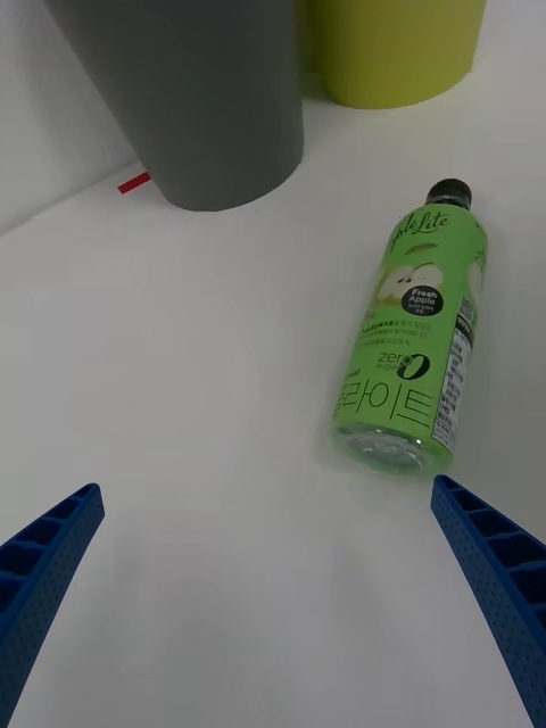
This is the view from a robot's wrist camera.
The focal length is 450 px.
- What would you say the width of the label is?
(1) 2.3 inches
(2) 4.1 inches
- (1)
